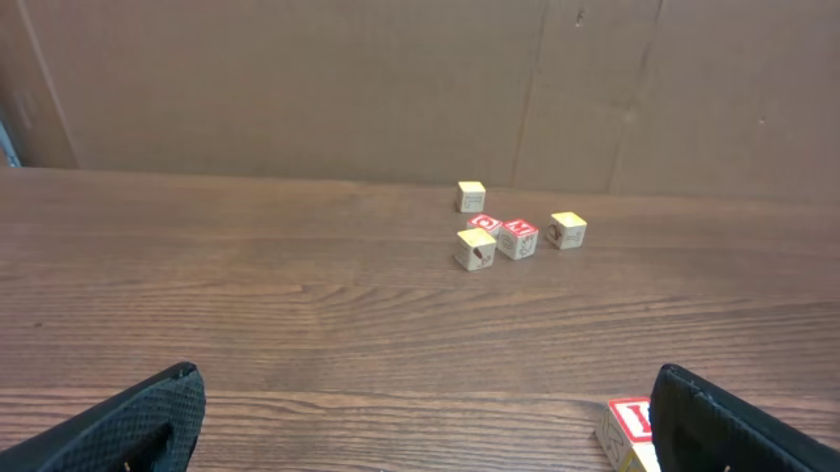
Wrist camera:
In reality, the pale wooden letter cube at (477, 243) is 37mm wide.
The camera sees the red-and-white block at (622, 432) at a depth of 250mm.
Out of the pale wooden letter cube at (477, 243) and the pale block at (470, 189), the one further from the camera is the pale block.
